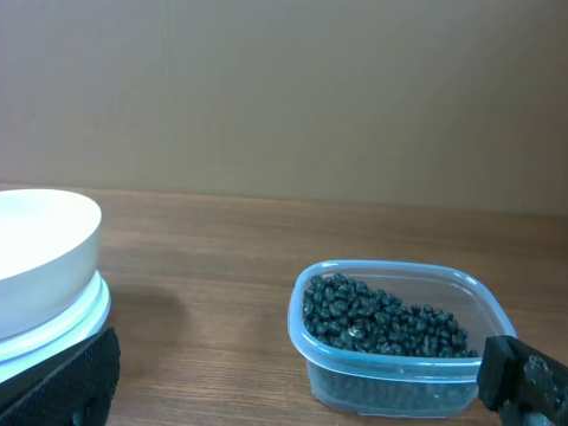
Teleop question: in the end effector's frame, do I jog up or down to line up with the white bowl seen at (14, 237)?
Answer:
down
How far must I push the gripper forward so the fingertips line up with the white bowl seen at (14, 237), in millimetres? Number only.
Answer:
250
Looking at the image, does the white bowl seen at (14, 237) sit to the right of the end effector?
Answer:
No.
